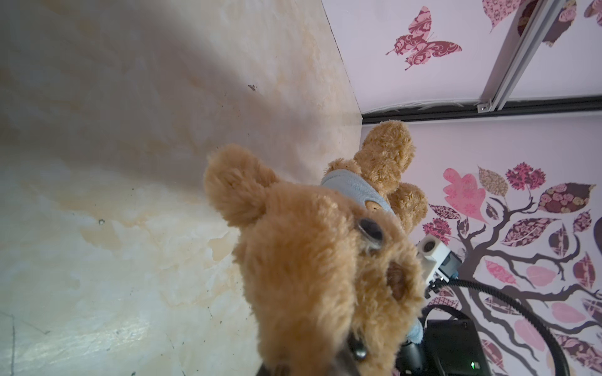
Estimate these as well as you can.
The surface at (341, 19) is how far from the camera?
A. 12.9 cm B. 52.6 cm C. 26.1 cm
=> B.
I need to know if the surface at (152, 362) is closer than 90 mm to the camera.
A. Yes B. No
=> B.
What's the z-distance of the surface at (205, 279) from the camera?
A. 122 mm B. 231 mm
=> B.
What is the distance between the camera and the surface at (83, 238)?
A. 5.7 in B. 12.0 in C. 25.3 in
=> A.
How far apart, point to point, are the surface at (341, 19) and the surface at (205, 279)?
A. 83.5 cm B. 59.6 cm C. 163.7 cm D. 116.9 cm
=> B.
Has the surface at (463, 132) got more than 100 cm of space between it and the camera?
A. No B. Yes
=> A.
